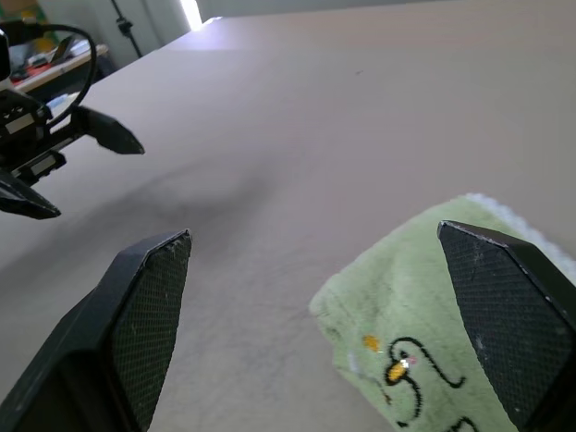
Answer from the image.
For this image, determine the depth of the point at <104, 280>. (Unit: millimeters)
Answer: 68 mm from the camera.
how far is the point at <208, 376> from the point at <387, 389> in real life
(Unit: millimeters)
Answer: About 98 mm, straight-line.
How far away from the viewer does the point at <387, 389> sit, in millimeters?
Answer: About 163 mm.
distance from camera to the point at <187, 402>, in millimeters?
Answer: Estimated at 195 mm.
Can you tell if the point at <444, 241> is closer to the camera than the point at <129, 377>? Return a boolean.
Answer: false
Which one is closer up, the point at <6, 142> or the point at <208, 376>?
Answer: Pretty sure it's the point at <208, 376>.
